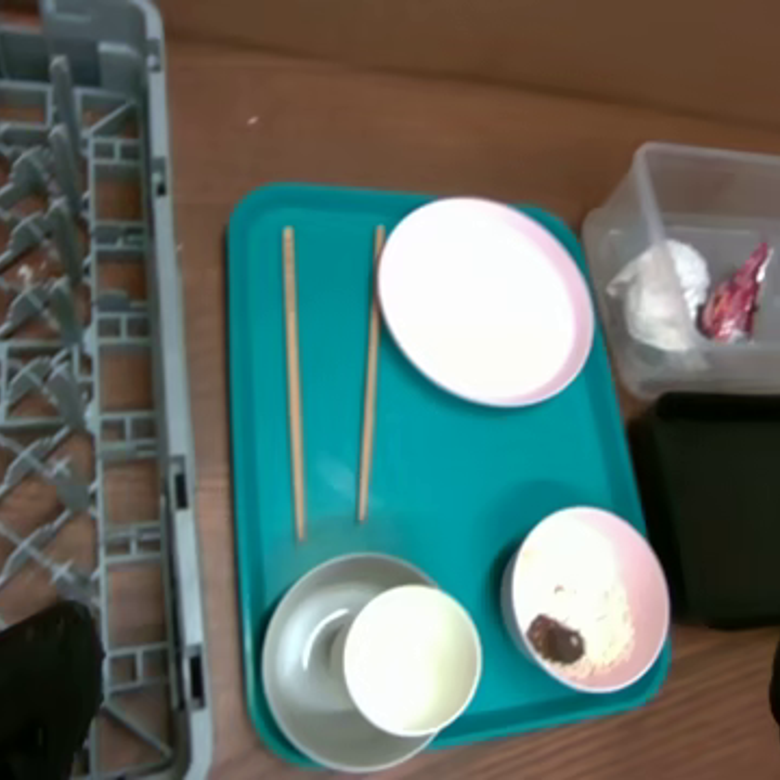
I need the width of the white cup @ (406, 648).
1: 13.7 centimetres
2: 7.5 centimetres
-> 2
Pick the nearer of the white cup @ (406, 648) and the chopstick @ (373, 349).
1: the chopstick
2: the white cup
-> 2
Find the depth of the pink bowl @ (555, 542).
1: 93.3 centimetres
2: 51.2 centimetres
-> 2
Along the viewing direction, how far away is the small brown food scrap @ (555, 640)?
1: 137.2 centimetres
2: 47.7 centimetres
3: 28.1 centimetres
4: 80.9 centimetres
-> 2
